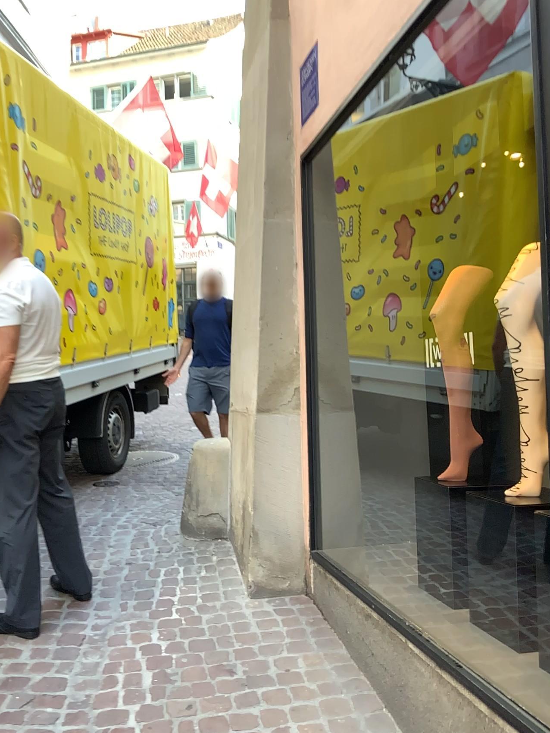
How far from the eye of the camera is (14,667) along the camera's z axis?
2493 millimetres

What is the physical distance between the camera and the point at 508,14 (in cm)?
190

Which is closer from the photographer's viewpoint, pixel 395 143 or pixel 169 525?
pixel 395 143

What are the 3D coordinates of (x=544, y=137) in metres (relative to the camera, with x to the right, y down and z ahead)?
(0.52, -0.45, 1.33)

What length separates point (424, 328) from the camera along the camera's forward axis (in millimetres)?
3201

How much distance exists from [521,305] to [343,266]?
128cm

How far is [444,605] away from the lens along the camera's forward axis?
2109 mm

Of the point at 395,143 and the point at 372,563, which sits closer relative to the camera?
the point at 372,563

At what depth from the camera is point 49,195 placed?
4.25 meters

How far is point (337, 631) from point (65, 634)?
1.08 metres

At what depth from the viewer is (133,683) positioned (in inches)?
94.0

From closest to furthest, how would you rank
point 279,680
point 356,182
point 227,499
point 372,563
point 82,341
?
point 279,680 < point 372,563 < point 356,182 < point 227,499 < point 82,341

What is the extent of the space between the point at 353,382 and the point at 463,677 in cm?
156

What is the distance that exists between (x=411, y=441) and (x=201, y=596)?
1187 millimetres

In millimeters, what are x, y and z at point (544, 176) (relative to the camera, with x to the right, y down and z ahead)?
(517, -366, 1317)

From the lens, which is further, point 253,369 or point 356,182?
point 253,369

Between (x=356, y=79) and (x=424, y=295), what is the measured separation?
1149 millimetres

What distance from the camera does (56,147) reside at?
432cm

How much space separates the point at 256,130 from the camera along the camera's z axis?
11.6 feet

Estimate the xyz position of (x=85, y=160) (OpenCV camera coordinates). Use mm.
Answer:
(-1364, -1485, 4916)

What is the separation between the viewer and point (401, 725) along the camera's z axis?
6.86ft

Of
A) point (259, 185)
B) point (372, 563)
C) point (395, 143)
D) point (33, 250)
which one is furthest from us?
point (33, 250)

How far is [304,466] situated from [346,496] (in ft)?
0.75
